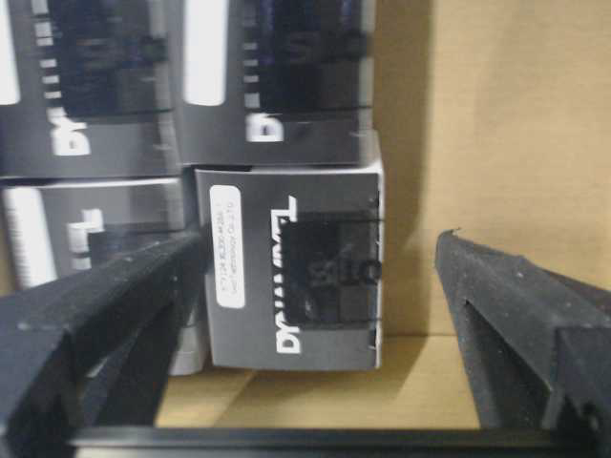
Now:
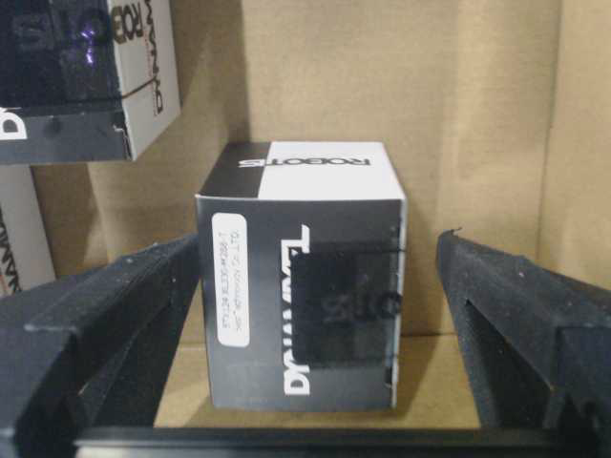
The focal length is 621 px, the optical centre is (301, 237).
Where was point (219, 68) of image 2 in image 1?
[392, 76]
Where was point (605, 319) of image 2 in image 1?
on the gripper
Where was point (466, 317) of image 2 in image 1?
on the gripper
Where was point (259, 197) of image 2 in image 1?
moved
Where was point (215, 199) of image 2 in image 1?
moved
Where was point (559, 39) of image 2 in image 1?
out of view
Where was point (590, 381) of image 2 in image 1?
on the gripper
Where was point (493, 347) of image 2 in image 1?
on the gripper
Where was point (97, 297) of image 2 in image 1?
on the gripper
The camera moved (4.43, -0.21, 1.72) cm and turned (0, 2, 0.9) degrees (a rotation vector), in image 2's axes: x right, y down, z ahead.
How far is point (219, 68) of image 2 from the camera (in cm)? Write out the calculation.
Same point in image 1: (392, 76)
Lens distortion: small
Without the rotation = (392, 76) rotated by (0, -2, -0.9) degrees = (367, 75)
Parallax in x = 367 - 219 = 148 px
Pixels from centre = 367 - 301 = 66 px
Depth = (focal length * move right - pixels from centre * move ahead) / parallax = (621 * 4.43 - 66 * 1.72) / 148 = (2751.03 - 113.52) / 148 = 2637.51 / 148 = 17.8 cm
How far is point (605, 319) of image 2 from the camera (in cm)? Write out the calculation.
Same point in image 1: it moves with the camera, so can't triangulate
Depth by eye ≈ 9.3 cm
